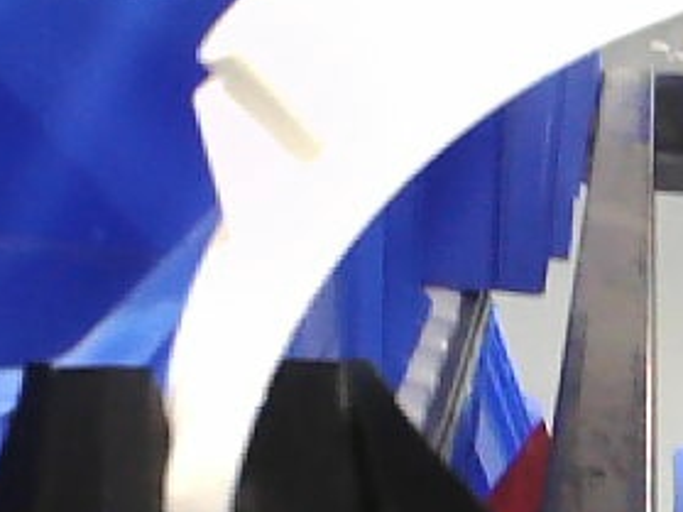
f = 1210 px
How far away does the spot at (547, 180) sit from the point where this was shot (millimeters)? Leave out the unit.
639
Let me know the depth of the spot at (361, 329). Give it in millimeters. Leave out the unit.
518
Compute the depth of the spot at (179, 67) in camera coordinates. Give it in millimeters. Leave out the unit.
617
What distance is the spot at (547, 209) from the camera at (millimeters)? Leave out the unit.
646
Range to the spot at (343, 172) (millimeters)? Leave out the unit.
109
distance camera the spot at (292, 410)
Give it in millimeters. Leave out the unit.
111
